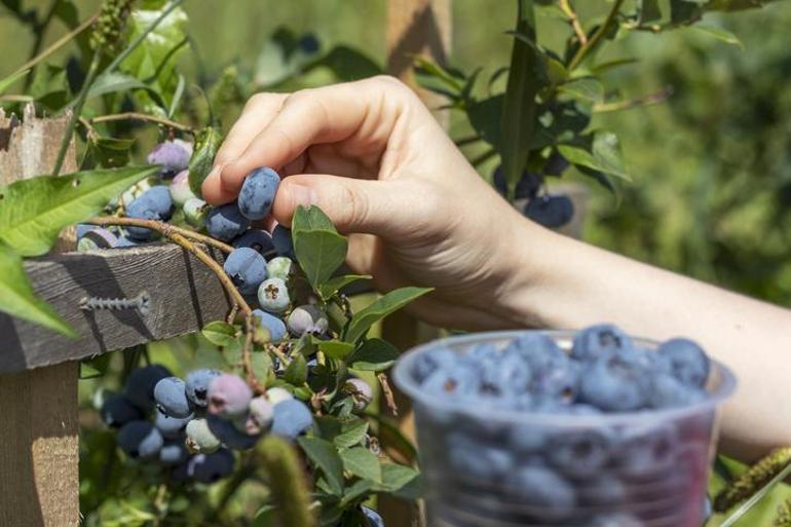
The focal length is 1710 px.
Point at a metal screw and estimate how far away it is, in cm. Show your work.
Location: (117, 303)
Edges: (80, 304), (150, 300)
Size in pixels = √((150 - 80)² + (304 - 300)²) = 70 px
Actual size ≈ 2.5 cm
Distance from the camera = focal length · actual size / size in pixels = 1710 · 2.5 / 70 = 61.1 cm
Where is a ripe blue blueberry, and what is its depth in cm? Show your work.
Location: (599, 342)
Edges: (571, 349), (627, 335)
Size in pixels = √((627 - 571)² + (349 - 335)²) = 58 px
Actual size ≈ 1.7 cm
Distance from the camera = focal length · actual size / size in pixels = 1710 · 1.7 / 58 = 50.1 cm
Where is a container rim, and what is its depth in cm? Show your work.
Location: (550, 419)
Edges: (392, 373), (731, 394)
Size in pixels = √((731 - 392)² + (394 - 373)²) = 340 px
Actual size ≈ 9.3 cm
Distance from the camera = focal length · actual size / size in pixels = 1710 · 9.3 / 340 = 46.8 cm
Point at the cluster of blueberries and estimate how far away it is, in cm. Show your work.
Location: (198, 420)
Edges: (102, 418), (311, 420)
Size in pixels = √((311 - 102)² + (420 - 418)²) = 209 px
Actual size ≈ 7.5 cm
Distance from the camera = focal length · actual size / size in pixels = 1710 · 7.5 / 209 = 61.4 cm
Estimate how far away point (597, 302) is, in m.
0.816
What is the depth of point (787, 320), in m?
0.803
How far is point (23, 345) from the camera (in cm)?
57.7
